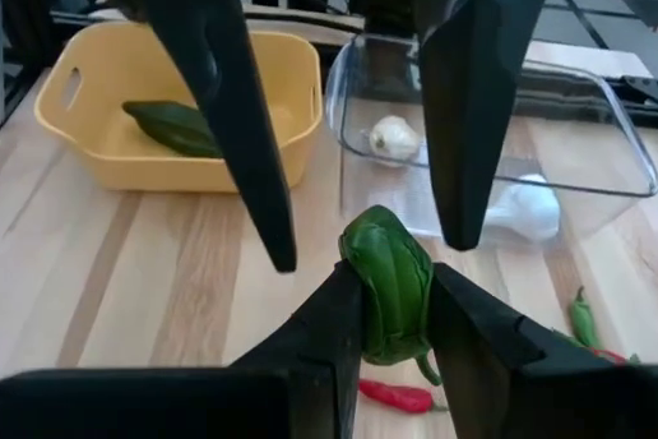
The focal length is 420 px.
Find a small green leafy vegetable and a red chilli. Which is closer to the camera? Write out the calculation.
Small green leafy vegetable: pixel (381, 252), depth ≈ 9.9 cm
Red chilli: pixel (409, 400), depth ≈ 27.0 cm
Compare the depths: 9.9 < 27.0
Closer to the camera: small green leafy vegetable
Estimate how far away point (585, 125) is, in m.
0.444
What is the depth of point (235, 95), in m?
0.080
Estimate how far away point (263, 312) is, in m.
0.303
